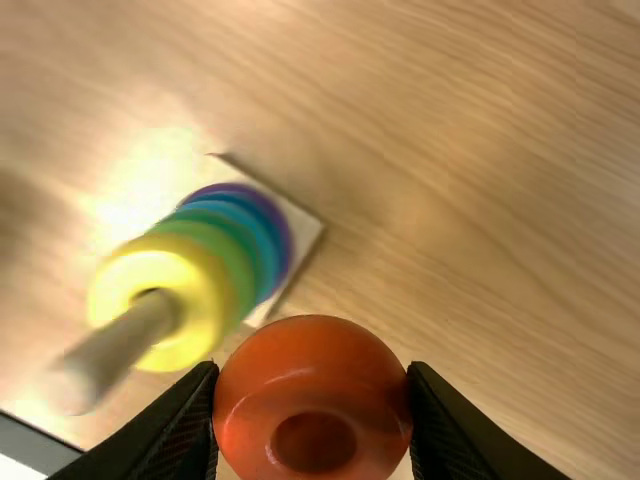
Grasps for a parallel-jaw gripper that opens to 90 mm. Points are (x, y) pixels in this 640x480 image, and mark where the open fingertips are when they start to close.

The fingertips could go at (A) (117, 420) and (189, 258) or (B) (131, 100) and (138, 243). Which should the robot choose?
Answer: A

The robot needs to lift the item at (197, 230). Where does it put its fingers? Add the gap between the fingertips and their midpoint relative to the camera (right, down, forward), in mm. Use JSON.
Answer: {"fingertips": [[91, 275], [183, 375]], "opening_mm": 39, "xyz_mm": [-51, 25, 113]}

